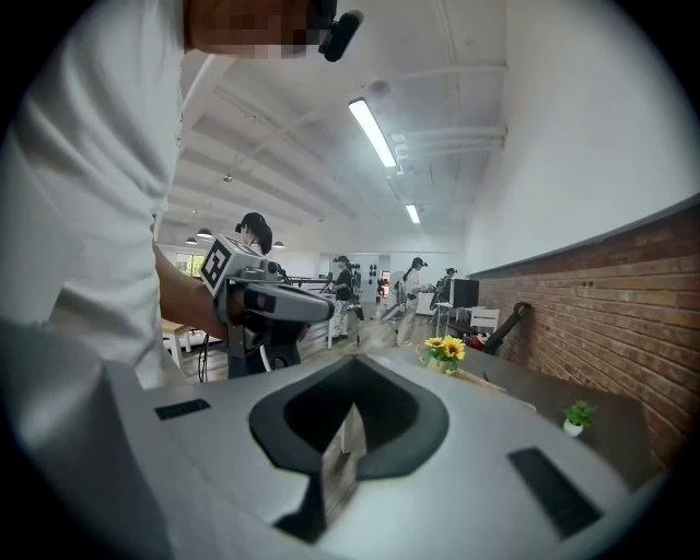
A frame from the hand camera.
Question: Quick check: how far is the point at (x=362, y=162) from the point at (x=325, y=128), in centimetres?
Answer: about 108.6 centimetres

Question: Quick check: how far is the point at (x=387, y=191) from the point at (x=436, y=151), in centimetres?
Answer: about 258.3 centimetres

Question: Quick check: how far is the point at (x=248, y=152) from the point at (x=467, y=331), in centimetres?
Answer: about 446.4 centimetres

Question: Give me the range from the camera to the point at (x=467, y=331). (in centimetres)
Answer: about 137.1 centimetres

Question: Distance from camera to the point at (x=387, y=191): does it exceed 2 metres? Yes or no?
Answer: yes

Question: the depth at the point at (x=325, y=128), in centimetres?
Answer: about 212.0 centimetres

